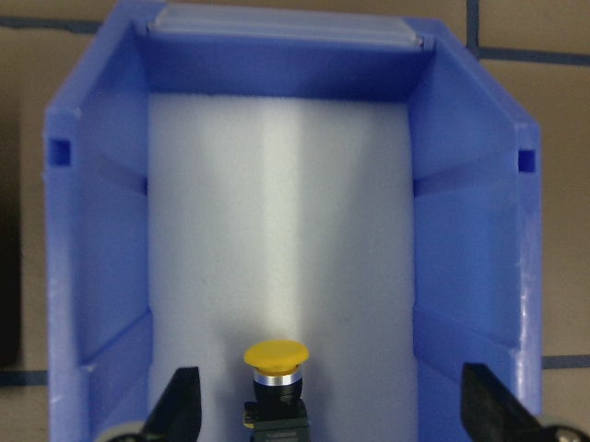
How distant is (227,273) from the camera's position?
11.18 inches

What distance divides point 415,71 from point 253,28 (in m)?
0.11

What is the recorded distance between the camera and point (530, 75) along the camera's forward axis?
326 millimetres

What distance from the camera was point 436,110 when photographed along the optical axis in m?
0.26

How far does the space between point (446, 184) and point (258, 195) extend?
12.0 centimetres

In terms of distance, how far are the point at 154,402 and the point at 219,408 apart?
4.2cm

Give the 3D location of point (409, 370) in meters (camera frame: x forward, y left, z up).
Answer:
(0.294, -0.075, -0.105)

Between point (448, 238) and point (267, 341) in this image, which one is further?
point (267, 341)

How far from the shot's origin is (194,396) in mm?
139

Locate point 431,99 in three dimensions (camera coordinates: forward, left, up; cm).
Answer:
(27.0, -8.3, 7.5)

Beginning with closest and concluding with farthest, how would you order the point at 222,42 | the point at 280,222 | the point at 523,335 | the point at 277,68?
the point at 523,335 < the point at 222,42 < the point at 277,68 < the point at 280,222

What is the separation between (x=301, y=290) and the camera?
0.948 ft

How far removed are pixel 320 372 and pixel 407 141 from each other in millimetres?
171

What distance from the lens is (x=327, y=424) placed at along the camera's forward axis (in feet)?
0.94

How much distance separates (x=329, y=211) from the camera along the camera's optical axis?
29.2cm

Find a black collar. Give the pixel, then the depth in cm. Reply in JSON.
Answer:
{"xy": [277, 390], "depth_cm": 25.0}

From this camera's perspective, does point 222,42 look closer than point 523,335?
No

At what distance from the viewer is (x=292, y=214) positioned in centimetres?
29.0
